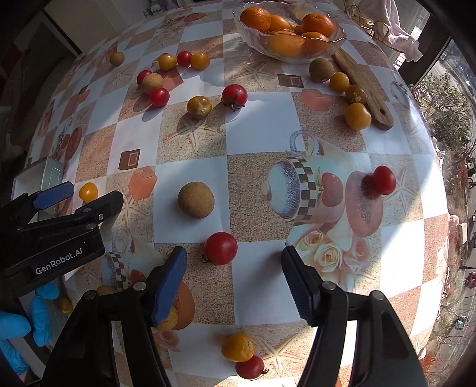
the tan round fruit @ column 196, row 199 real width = 26 millimetres
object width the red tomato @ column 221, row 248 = 22 millimetres
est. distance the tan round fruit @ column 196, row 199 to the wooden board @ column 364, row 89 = 200 millimetres
